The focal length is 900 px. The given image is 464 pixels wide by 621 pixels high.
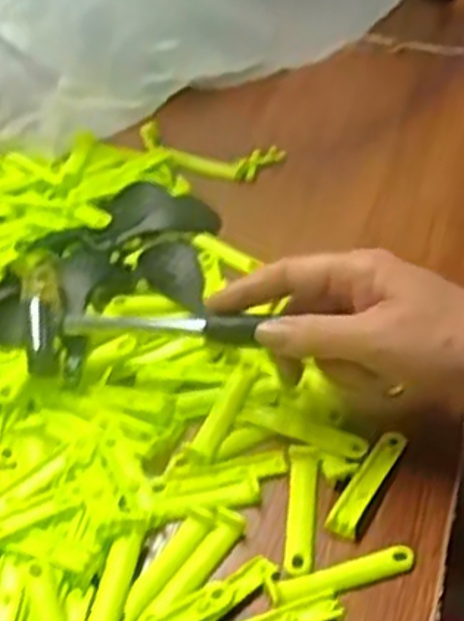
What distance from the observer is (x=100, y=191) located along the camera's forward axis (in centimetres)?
66.9

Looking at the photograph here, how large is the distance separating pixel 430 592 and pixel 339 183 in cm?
35.0

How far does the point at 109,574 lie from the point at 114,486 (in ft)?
0.156

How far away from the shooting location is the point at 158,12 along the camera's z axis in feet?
2.279

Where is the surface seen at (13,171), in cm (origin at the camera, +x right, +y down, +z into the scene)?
(-15.9, -10.0, 70.5)

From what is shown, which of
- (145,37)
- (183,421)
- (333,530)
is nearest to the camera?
(333,530)

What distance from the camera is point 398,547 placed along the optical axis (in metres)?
0.439

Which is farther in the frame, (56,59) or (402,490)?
(56,59)

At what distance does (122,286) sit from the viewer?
60.1cm

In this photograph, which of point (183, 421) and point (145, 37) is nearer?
point (183, 421)

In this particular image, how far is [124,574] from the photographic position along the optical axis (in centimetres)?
43.5

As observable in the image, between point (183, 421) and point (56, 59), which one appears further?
point (56, 59)

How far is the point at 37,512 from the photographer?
0.460 m

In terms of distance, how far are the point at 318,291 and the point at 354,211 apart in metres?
0.244

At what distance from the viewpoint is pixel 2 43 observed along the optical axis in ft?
2.441

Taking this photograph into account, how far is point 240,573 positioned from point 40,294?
0.192 m

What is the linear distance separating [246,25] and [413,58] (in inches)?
8.72

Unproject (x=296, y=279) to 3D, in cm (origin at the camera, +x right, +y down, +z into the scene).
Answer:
(3.4, -1.5, 47.0)

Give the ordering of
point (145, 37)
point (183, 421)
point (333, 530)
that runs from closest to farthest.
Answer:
point (333, 530)
point (183, 421)
point (145, 37)

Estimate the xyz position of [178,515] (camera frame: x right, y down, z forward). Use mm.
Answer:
(-27, 106, 461)

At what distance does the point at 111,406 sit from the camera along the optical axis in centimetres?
51.0

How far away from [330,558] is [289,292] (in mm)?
140

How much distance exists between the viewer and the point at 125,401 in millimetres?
511
